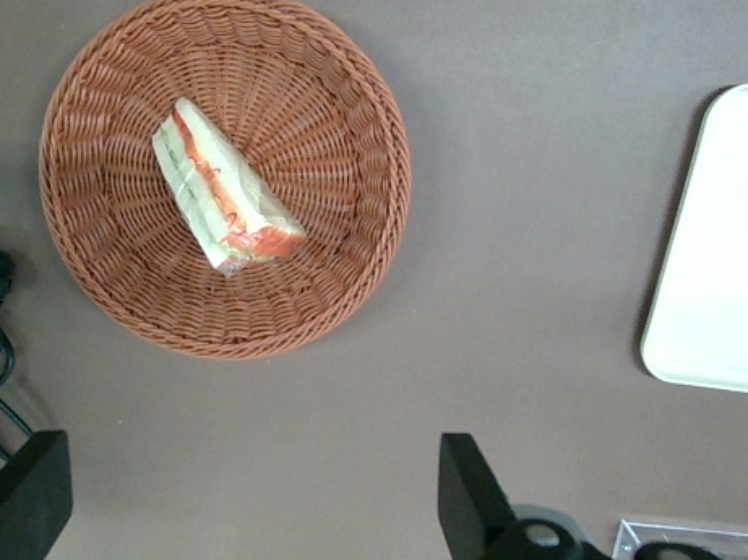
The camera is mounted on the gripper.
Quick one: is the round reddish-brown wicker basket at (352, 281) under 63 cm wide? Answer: yes
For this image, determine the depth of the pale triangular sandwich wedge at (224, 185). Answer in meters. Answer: 0.447 m
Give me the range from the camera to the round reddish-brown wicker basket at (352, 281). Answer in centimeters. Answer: 51.3 cm
